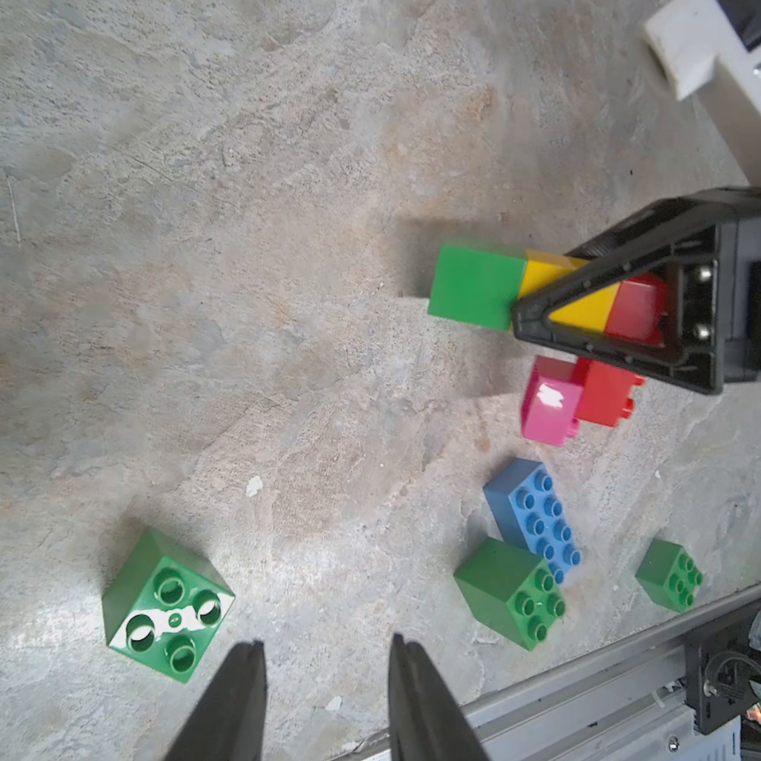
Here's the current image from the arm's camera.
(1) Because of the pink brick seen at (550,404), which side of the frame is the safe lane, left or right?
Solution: Left.
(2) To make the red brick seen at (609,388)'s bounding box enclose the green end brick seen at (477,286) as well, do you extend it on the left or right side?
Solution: Left.
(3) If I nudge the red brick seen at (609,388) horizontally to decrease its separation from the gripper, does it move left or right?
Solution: Left.
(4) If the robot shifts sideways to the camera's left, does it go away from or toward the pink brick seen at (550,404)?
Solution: Away from.
